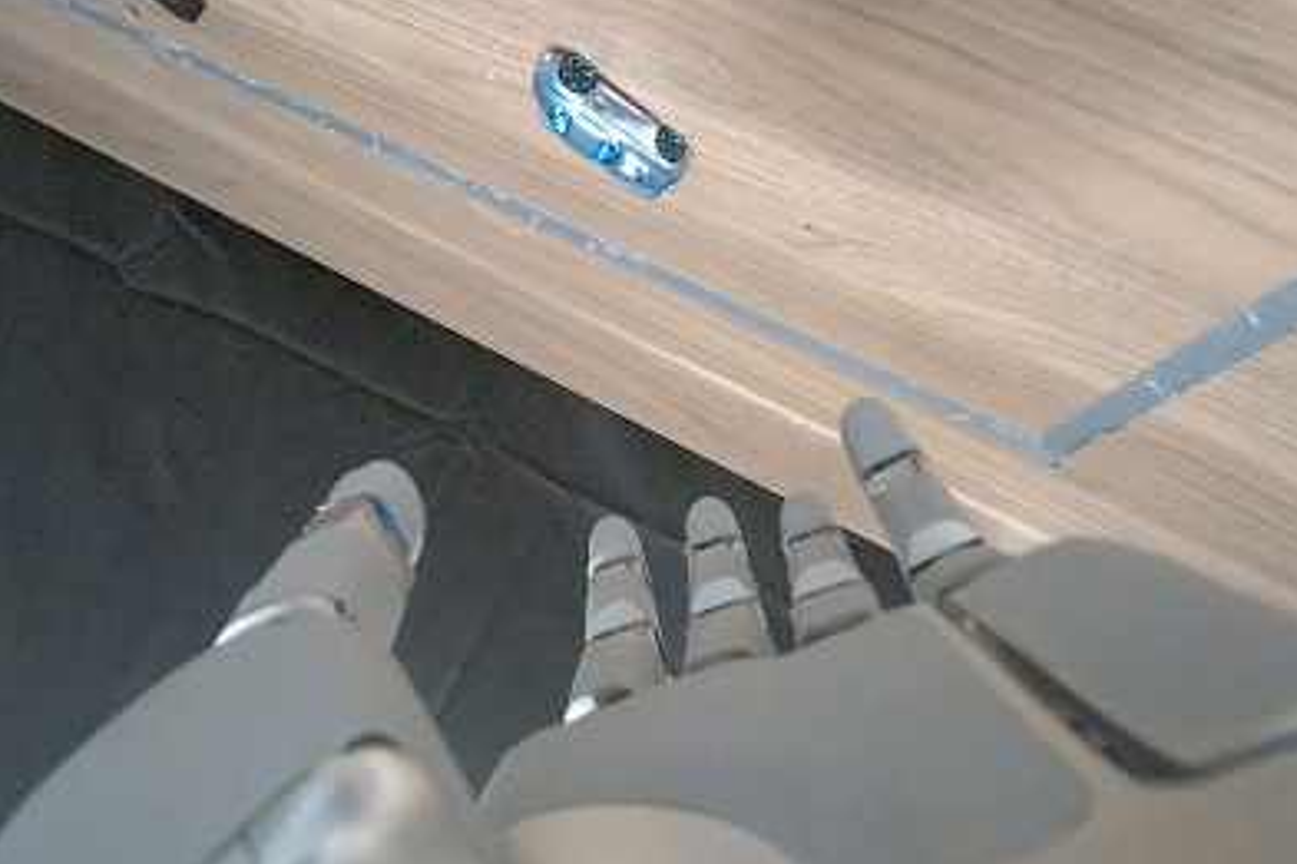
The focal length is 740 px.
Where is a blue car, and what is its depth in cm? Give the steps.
Position in the image: (600, 120)
Edge pixels: (537, 70), (677, 181)
Apparent size = sqrt((677 - 537)^2 + (181 - 70)^2) = 179 px
True size ≈ 7.1 cm
Depth = focal length * true size / apparent size = 740 * 7.1 / 179 = 29.4 cm
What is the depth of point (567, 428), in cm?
72.2
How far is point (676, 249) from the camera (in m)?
0.395
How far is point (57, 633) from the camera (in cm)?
69.4
